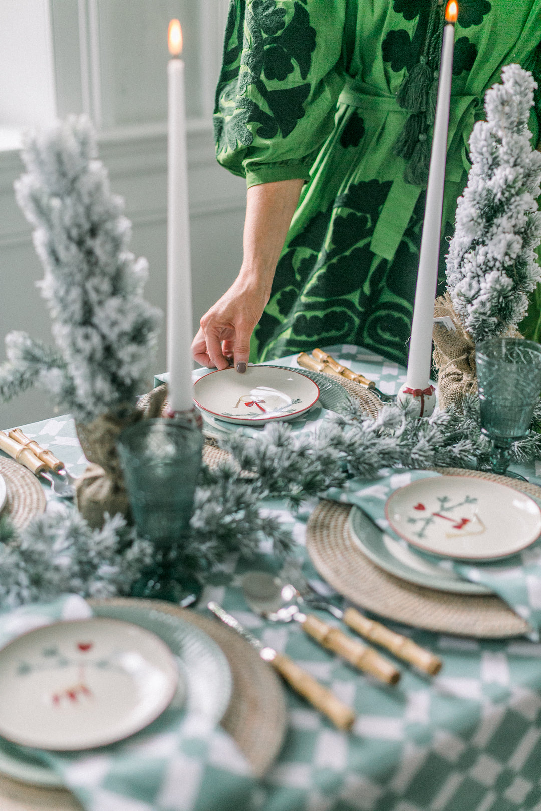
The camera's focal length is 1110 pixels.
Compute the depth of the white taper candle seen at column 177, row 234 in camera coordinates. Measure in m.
0.966 m, roughly.
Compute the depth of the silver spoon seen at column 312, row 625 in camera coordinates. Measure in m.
It's roughly 0.938 m from the lens.
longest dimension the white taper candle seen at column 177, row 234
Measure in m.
I'd say 0.344 m.
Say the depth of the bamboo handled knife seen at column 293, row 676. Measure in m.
I'd say 0.890 m.
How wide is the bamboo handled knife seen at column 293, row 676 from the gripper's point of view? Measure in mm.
17 mm or so.
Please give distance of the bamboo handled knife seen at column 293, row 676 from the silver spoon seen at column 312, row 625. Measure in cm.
~6.0 cm
